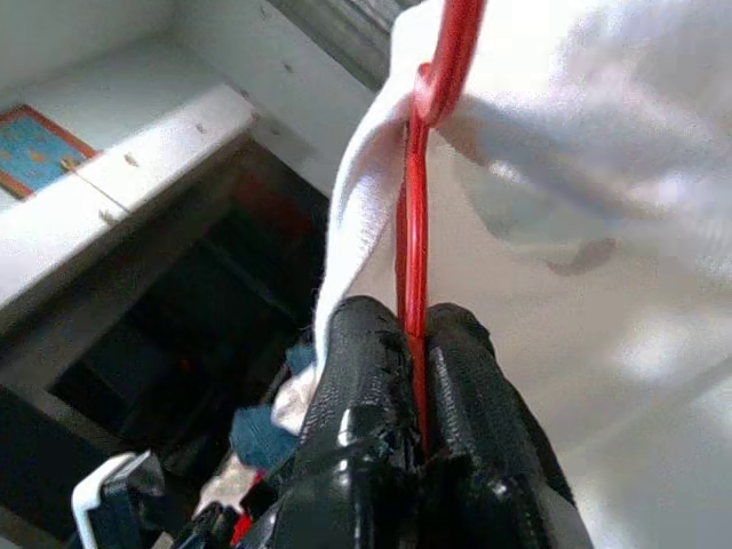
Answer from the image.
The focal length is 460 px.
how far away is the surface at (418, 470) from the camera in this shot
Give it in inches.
Maybe 2.4 inches.
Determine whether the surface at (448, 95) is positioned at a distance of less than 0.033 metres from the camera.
No.
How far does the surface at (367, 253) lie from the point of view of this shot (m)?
0.099 metres.
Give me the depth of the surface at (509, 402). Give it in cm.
6.6 centimetres or so.
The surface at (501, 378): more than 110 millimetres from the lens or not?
No.
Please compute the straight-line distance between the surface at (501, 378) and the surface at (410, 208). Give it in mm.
approx 38 millimetres
